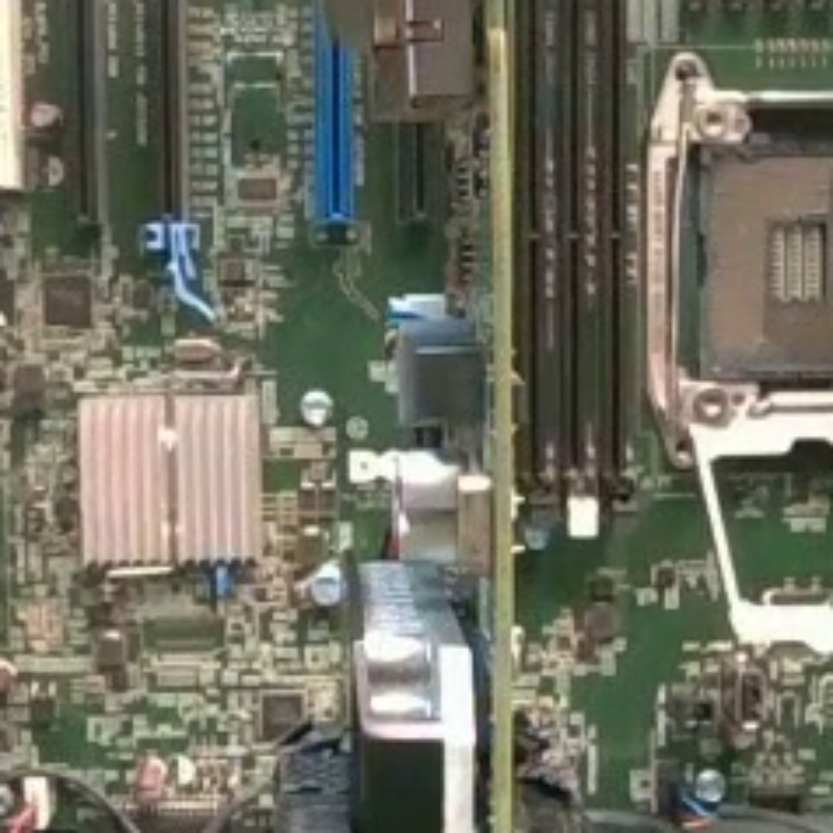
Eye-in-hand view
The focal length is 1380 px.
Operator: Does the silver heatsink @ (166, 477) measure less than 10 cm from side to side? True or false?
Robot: True.
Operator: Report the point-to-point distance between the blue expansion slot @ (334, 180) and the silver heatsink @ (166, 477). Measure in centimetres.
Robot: 8.4
